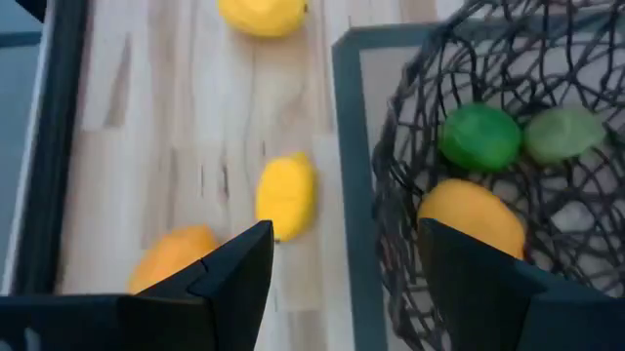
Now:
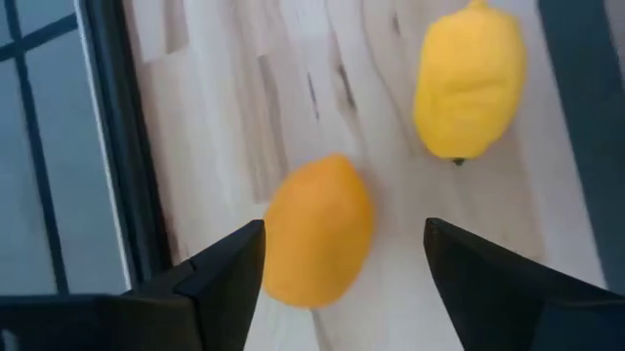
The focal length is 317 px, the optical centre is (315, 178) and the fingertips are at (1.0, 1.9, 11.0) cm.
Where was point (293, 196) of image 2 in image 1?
[164, 249]
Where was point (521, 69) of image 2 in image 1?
[308, 194]
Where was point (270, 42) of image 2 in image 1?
[182, 142]
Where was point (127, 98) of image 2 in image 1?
[59, 151]
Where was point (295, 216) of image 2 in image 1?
[162, 261]
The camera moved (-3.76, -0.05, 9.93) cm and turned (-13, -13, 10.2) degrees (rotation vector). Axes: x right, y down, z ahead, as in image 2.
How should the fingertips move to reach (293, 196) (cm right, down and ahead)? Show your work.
Same point in image 1: (164, 249)
Lens distortion: small
With the camera's turn undone = (164, 249) rotated by (13, 13, -10.2) degrees = (255, 190)
Parallax in x = 255 - 293 = -38 px
Pixels from centre = 255 - 315 = -60 px
Depth = (focal length * move right - pixels from centre * move ahead) / parallax = (317 * (-3.76) - (-60) * 9.93) / (-38) = (-1191.92 - (-595.8)) / (-38) = -596.12 / (-38) = 15.7 cm
Right of the camera = (x - centre x) * depth / focal length = (293 - 315) * 15.7 / 317 = -1.1 cm
Down from the camera = (y - centre y) * depth / focal length = (196 - 178) * 15.7 / 317 = 0.9 cm
Offset = (right, down, depth) - fingertips = (-1.1, 0.9, 15.7) - (1.0, 1.9, 11.0) = (-2.1, -1.0, 4.7) cm
Between the fingers? no
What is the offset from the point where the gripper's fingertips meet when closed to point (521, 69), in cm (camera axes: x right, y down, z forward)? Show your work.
Same point in image 1: (308, 194)
Lens distortion: small
With the camera's turn undone = (308, 194) rotated by (13, 13, -10.2) degrees = (378, 116)
Parallax in x = 378 - 521 = -143 px
Pixels from centre = 378 - 315 = 63 px
Depth = (focal length * move right - pixels from centre * move ahead) / parallax = (317 * (-3.76) - 63 * 9.93) / (-143) = (-1191.92 - 625.59) / (-143) = -1817.51 / (-143) = 12.7 cm
Right of the camera ≈ 8.4 cm
Down from the camera ≈ -4.4 cm
Offset = (right, down, depth) - fingertips = (8.4, -4.4, 12.7) - (1.0, 1.9, 11.0) = (7.4, -6.3, 1.7) cm
Between the fingers? no
